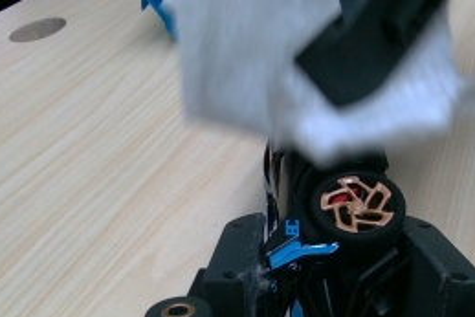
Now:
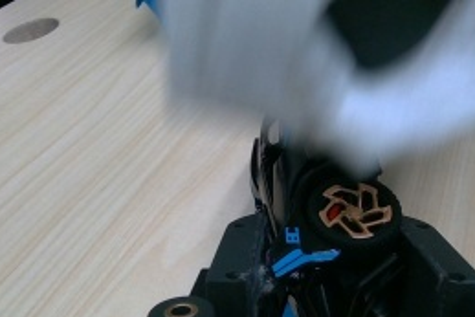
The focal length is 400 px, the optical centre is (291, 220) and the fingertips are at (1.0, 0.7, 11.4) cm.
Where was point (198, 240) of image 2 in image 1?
[191, 253]
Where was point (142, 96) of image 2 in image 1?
[143, 100]
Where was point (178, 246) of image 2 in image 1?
[169, 258]
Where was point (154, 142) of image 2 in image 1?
[152, 148]
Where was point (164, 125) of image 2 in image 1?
[163, 130]
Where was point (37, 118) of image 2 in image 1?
[37, 119]
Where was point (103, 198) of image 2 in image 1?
[96, 205]
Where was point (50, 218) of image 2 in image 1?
[41, 224]
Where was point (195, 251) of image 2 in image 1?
[186, 265]
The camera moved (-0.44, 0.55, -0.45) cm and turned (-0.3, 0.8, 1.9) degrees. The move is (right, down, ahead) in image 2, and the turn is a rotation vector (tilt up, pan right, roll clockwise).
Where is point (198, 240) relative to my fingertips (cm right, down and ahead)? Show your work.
Same point in image 1: (191, 253)
Lens distortion: small
With the camera's turn undone = (191, 253) rotated by (0.3, -0.8, -1.9) degrees = (186, 254)
Disparity in y = 254 - 240 = 14 px
Pixels from centre = 254 - 220 = 34 px
Depth = (focal length · move down - pixels from centre · move ahead) / disparity = (400 · 0.55 - 34 · (-0.45)) / 14 = (220 - (-15.3)) / 14 = 235.3 / 14 = 16.8 cm
Right of the camera = (x - centre x) · depth / focal length = (198 - 291) · 16.8 / 400 = -3.9 cm
Down from the camera = (y - centre y) · depth / focal length = (240 - 220) · 16.8 / 400 = 0.8 cm
From the fingertips = (right, down, depth) - fingertips = (-3.9, 0.8, 16.8) - (1.0, 0.7, 11.4) = (-4.9, 0.1, 5.4) cm
Between the fingers? no
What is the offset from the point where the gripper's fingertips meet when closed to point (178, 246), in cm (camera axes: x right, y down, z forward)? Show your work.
Same point in image 1: (169, 258)
Lens distortion: small
With the camera's turn undone = (169, 258) rotated by (0.3, -0.8, -1.9) degrees = (164, 260)
Disparity in x = 164 - 178 = -14 px
Pixels from centre = 164 - 291 = -127 px
Depth = (focal length · move right - pixels from centre · move ahead) / disparity = (400 · (-0.44) - (-127) · (-0.45)) / (-14) = (-176 - 57.15) / (-14) = -233.15 / (-14) = 16.7 cm
Right of the camera = (x - centre x) · depth / focal length = (178 - 291) · 16.7 / 400 = -4.7 cm
Down from the camera = (y - centre y) · depth / focal length = (246 - 220) · 16.7 / 400 = 1.1 cm
From the fingertips = (right, down, depth) - fingertips = (-4.7, 1.1, 16.7) - (1.0, 0.7, 11.4) = (-5.7, 0.4, 5.3) cm
Between the fingers? no
